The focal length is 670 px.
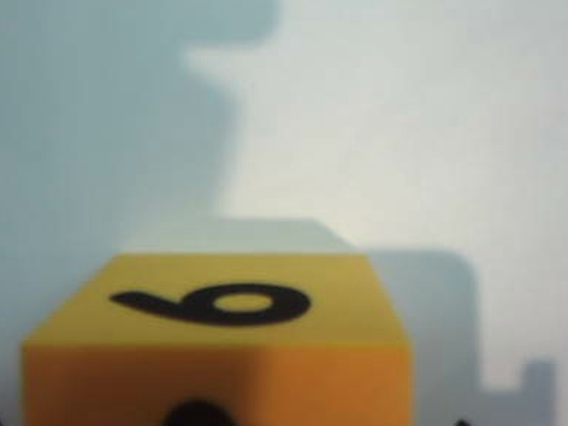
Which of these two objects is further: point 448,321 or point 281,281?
point 448,321

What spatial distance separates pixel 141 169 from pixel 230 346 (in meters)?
0.061

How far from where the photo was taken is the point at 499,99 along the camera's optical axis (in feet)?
0.431

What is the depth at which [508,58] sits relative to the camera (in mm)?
130

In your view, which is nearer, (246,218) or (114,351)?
(114,351)

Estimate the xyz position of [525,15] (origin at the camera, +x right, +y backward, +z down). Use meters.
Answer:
(0.047, -0.129, -0.038)

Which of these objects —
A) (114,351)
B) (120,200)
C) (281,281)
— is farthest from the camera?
(120,200)

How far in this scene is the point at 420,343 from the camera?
0.140 m

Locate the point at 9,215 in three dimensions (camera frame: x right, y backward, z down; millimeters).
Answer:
(-55, -136, 0)

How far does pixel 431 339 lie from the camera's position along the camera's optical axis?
0.140 meters

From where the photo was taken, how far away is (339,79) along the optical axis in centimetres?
13.1

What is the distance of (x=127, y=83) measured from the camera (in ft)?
0.431

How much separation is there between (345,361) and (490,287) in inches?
2.55

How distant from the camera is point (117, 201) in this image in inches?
5.33

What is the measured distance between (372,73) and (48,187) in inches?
2.69

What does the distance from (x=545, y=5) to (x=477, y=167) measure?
3.4cm

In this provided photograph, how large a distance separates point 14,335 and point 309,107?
7.6 cm

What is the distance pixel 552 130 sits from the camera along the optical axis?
13.2 cm

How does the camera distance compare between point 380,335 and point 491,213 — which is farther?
point 491,213

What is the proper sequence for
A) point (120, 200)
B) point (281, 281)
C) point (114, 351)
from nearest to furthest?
point (114, 351)
point (281, 281)
point (120, 200)

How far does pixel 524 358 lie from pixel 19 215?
10.7 cm

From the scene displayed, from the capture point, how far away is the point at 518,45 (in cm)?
13.0

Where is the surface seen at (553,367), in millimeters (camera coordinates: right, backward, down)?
(56, -141, 32)
